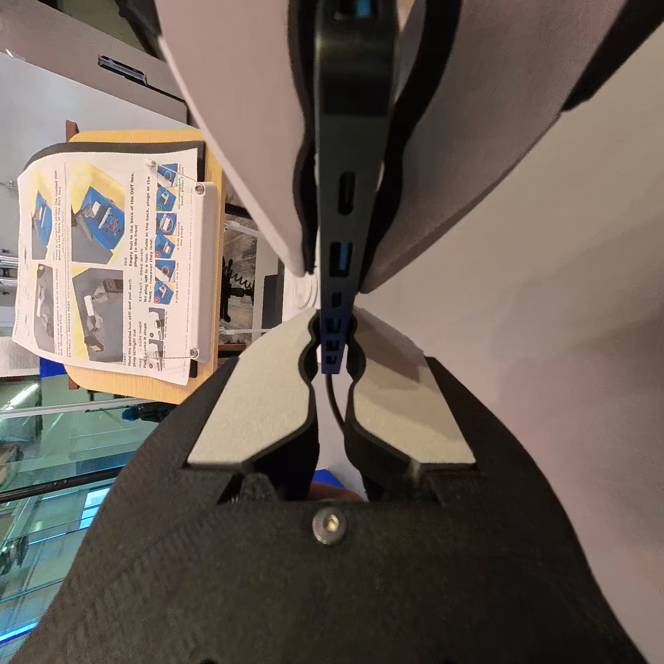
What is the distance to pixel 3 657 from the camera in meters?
3.671

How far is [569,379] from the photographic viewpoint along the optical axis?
0.598 ft

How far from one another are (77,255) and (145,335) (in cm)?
14.2

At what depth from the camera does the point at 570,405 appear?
182 millimetres

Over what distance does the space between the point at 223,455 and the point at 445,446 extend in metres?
0.052

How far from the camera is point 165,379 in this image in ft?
1.182

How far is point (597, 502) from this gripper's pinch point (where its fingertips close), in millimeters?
200

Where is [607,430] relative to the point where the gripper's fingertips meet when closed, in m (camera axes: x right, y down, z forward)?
(0.165, 0.069, 0.024)

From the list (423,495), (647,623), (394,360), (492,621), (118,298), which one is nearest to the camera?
(492,621)

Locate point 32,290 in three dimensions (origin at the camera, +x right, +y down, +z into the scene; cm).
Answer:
(-46.8, -6.5, 43.6)

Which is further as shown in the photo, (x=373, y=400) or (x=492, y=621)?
(x=373, y=400)

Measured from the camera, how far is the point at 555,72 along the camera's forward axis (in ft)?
0.138

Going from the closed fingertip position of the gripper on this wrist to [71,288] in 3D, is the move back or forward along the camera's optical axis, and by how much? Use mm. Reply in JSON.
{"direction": "forward", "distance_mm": 237}

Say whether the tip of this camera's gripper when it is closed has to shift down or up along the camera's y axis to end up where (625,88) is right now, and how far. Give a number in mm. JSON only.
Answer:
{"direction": "up", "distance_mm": 132}

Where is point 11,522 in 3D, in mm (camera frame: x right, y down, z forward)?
(-4063, 2412, 3536)

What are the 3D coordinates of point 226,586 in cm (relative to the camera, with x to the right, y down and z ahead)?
(-1.6, 3.9, 4.2)

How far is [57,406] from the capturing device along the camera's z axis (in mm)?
3123

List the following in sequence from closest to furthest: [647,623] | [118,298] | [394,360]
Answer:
[394,360] → [647,623] → [118,298]

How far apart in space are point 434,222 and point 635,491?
211mm

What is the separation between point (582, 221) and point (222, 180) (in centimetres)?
34.8

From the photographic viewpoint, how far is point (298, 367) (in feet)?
0.293

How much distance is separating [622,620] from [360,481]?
0.233 metres

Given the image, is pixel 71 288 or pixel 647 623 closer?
pixel 647 623

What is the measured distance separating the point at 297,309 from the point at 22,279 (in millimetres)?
466

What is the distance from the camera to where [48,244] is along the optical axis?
0.391 m

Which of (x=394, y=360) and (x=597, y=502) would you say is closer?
(x=394, y=360)

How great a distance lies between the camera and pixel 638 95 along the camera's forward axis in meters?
0.158
